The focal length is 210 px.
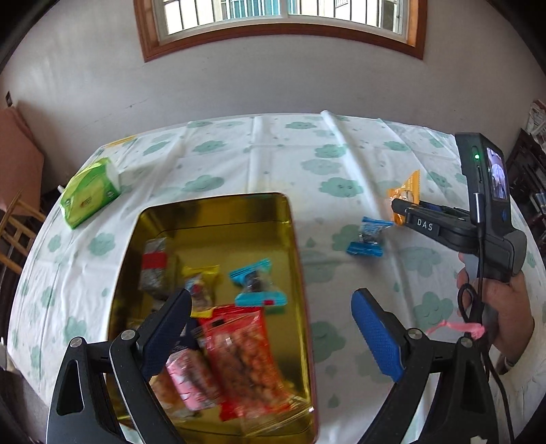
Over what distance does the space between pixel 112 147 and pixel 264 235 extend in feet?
1.907

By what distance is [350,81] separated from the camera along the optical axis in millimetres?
853

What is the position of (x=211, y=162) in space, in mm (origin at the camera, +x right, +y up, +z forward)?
(-105, 122, 346)

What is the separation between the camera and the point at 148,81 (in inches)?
31.89

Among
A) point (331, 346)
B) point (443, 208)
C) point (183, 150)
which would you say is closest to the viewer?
point (331, 346)

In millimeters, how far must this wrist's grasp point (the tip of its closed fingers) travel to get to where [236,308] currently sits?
68

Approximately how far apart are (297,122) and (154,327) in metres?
0.474

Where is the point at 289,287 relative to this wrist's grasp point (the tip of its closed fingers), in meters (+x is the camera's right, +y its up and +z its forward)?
(0.018, -0.021, 0.078)

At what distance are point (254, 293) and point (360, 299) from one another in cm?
10.3

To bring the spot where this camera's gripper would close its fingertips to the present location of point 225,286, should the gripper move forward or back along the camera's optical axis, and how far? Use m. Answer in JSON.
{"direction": "forward", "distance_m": 0.081}

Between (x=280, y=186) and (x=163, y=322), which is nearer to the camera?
(x=163, y=322)

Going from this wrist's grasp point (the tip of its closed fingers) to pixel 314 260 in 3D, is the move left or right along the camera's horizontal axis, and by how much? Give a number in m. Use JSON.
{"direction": "right", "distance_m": 0.046}

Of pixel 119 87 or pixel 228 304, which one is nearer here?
pixel 228 304

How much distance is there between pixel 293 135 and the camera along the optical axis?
391 millimetres

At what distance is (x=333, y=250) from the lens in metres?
0.232

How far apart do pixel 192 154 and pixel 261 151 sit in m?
0.137

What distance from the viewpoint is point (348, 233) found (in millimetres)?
244

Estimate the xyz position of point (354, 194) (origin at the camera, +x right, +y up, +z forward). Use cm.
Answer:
(12.0, 5.5, 28.4)

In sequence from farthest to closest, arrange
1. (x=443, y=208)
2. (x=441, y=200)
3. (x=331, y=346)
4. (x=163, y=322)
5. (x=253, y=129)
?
(x=253, y=129) → (x=441, y=200) → (x=443, y=208) → (x=331, y=346) → (x=163, y=322)

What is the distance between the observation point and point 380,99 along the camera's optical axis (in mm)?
906

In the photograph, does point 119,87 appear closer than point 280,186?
No

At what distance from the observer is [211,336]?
150 mm

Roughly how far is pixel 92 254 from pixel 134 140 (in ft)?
1.266

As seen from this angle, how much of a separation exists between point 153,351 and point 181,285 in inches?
6.11

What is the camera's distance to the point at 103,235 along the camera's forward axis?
0.851 feet

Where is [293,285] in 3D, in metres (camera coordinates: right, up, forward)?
(0.022, -0.053, 0.209)

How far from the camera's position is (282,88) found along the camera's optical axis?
0.918 m
